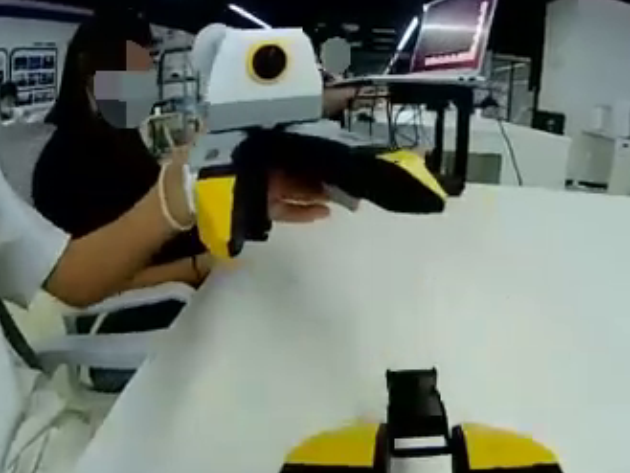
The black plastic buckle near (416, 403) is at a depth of 5.0 in.
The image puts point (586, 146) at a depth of 148.7 in.
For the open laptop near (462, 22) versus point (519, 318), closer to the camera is point (519, 318).
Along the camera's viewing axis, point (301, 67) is 9.8 in out.
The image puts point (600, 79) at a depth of 144.0 in.
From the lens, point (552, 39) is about 162.6 in away.
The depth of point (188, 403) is 6.8 in.
